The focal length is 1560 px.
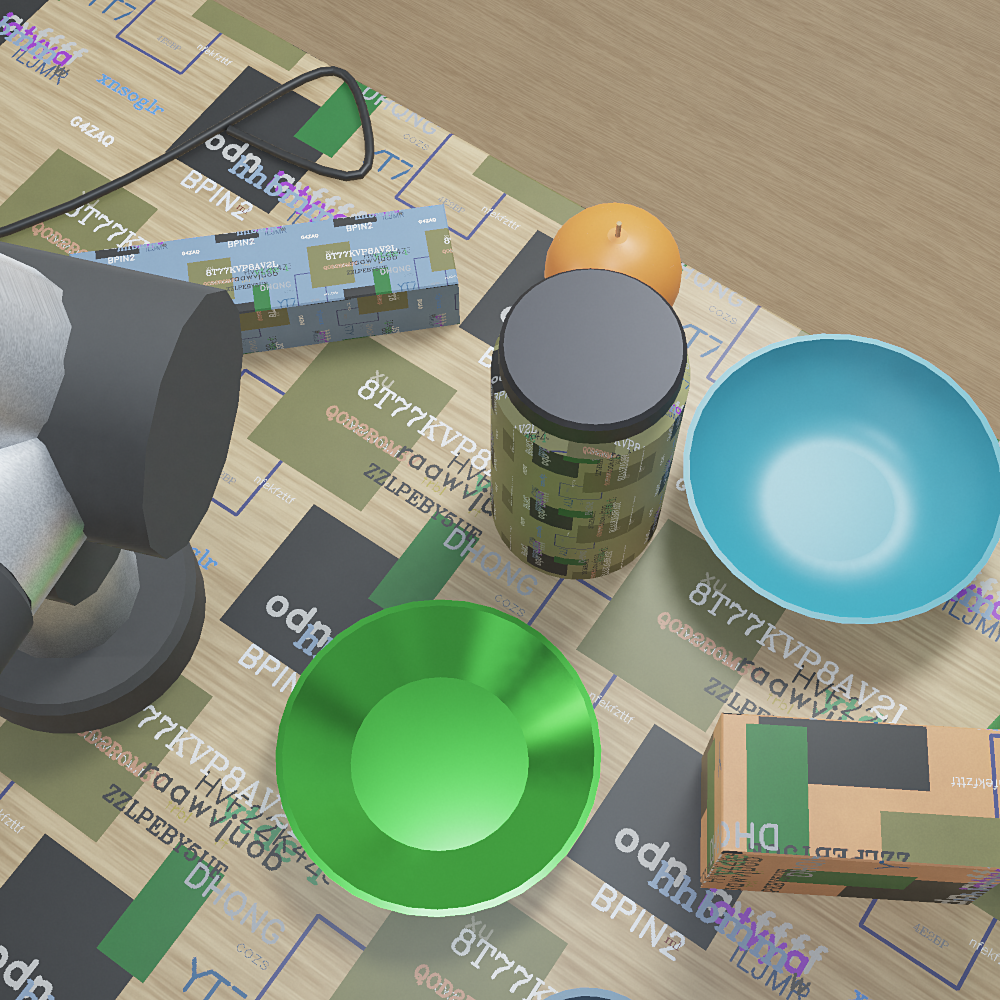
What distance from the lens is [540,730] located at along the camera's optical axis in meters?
0.708

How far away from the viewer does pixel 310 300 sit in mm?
769

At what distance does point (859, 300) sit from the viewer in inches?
63.10

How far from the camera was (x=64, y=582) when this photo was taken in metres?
0.572

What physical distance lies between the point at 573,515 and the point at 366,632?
0.115m

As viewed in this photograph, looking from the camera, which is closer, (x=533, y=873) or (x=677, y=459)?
(x=533, y=873)

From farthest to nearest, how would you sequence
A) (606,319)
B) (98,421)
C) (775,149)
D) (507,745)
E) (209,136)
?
(775,149) → (209,136) → (507,745) → (606,319) → (98,421)

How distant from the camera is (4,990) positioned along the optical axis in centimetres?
66.6

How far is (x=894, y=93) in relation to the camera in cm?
171.8

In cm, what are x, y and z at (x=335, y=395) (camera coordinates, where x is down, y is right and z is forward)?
(-5.3, -8.4, 79.1)

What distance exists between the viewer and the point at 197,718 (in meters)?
0.718

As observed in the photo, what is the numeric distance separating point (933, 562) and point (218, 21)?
1.649 ft

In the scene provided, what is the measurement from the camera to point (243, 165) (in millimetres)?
853

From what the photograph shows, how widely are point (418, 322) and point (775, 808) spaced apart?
315 millimetres

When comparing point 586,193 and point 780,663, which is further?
point 586,193

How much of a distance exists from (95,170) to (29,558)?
43.2 cm

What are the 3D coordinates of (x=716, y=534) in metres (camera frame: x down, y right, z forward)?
(0.016, 0.102, 0.734)
